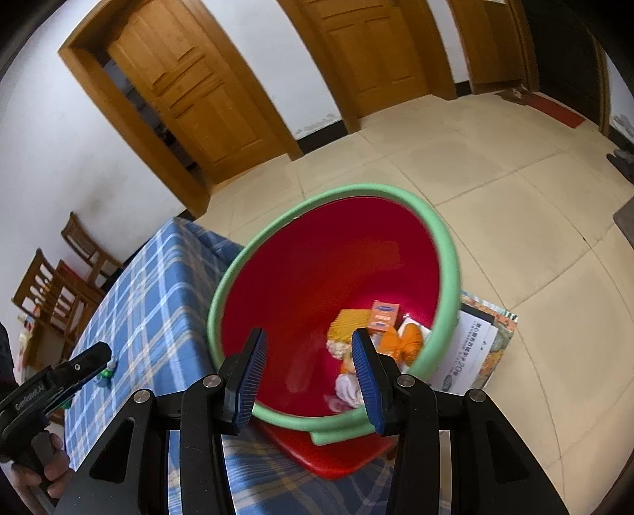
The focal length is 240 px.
Looking through the camera, the surface at (119, 252) is about 1.8 m away.
Comparing the printed box at (475, 344) with the surface at (178, 336), the nearer to the camera is the surface at (178, 336).
The orange box at (383, 314) has a depth from the camera of 0.4 m.
Measured from the camera, the surface at (208, 98) is 1.3 m away.
In camera coordinates, the surface at (445, 113) has a depth of 1.2 m.
From where the picture was taken, the surface at (213, 161) is about 1.8 m away.
In the real scene, the surface at (445, 113) and the printed box at (475, 344) are separated by 1.6 m, point to point.
